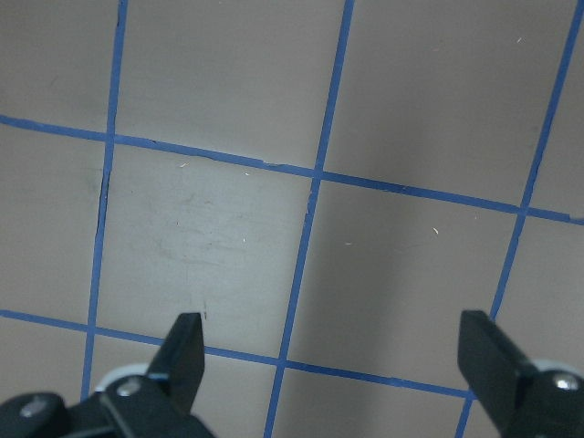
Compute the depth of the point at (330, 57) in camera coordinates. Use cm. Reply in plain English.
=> Measured from the camera, the point at (330, 57) is 47 centimetres away.
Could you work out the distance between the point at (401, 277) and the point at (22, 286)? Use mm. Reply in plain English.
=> In the real scene, the point at (401, 277) and the point at (22, 286) are separated by 454 millimetres, point to point.
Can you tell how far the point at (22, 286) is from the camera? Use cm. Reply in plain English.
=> Measured from the camera, the point at (22, 286) is 51 centimetres away.
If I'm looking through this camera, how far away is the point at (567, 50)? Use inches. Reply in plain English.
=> The point at (567, 50) lies at roughly 18 inches from the camera.
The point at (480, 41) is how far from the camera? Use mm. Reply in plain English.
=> The camera is separated from the point at (480, 41) by 468 millimetres.
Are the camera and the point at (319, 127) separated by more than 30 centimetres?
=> yes
